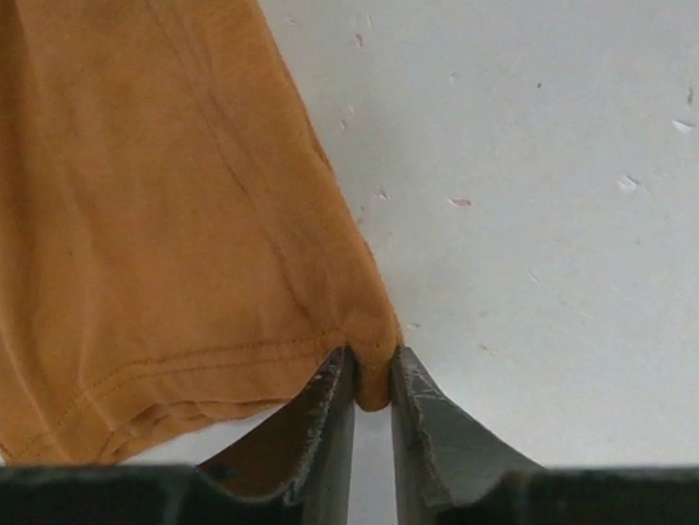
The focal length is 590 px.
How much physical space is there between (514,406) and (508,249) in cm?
4.0

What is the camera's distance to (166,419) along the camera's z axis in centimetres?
19.7

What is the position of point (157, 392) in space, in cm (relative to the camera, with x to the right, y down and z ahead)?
(-6.0, 4.1, 18.5)

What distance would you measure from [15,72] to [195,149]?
6.2cm

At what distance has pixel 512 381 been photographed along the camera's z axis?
137mm

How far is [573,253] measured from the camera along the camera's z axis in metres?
0.119

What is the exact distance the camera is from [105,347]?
18.6 cm

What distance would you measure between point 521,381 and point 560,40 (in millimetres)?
74

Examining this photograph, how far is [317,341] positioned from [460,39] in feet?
0.261

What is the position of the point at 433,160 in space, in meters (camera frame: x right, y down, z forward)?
(0.018, -0.022, 0.126)

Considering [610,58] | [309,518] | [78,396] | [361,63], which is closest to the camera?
[309,518]

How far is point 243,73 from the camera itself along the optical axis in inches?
5.21

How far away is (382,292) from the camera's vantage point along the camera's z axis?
14.1 cm

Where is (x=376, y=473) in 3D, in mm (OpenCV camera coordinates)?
(8, 62, 172)

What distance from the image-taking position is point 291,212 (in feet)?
0.460

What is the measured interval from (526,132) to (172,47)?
0.085 m

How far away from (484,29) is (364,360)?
0.259ft

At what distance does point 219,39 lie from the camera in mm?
132

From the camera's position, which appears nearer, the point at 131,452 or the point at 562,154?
the point at 562,154

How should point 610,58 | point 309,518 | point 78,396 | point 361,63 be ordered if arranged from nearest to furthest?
point 309,518 → point 610,58 → point 361,63 → point 78,396

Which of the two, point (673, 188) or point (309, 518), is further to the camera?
point (673, 188)

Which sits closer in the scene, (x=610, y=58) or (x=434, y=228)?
(x=610, y=58)

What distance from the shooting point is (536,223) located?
120 mm
